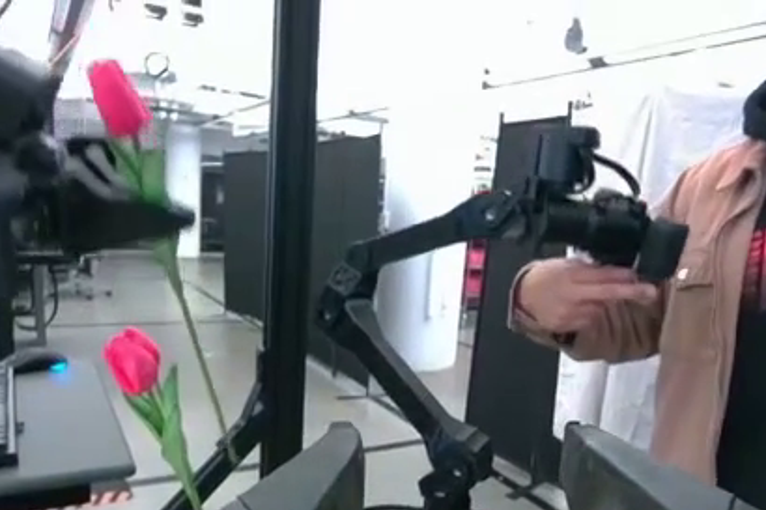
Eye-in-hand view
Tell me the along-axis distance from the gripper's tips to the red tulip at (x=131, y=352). Approximately 354 millimetres.
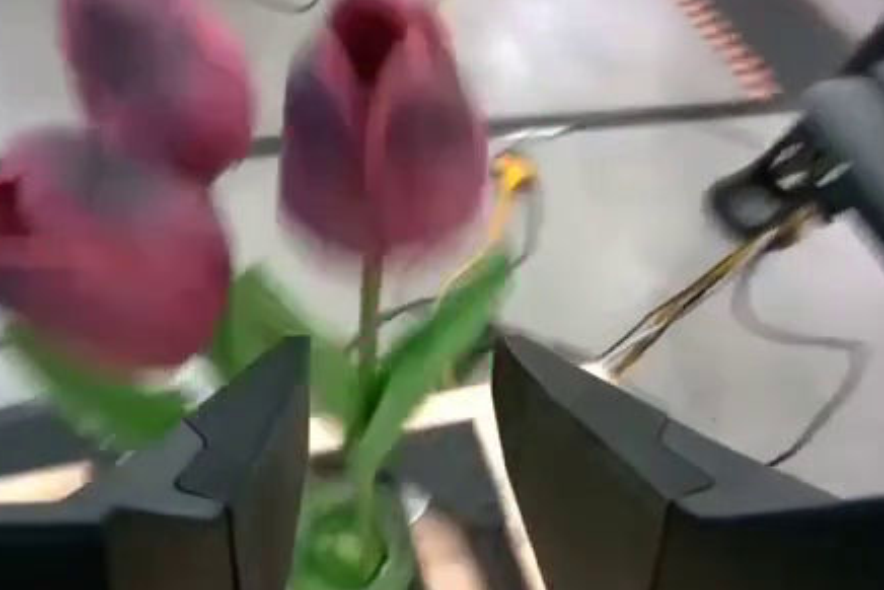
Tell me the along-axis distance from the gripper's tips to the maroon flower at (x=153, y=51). Approximately 21 millimetres.
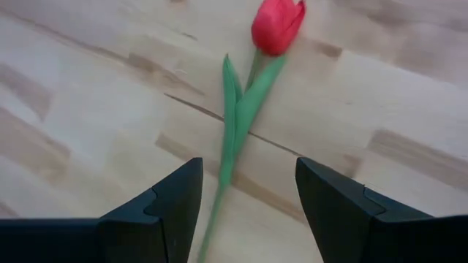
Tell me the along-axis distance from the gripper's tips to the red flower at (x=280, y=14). Approximately 89 millimetres.
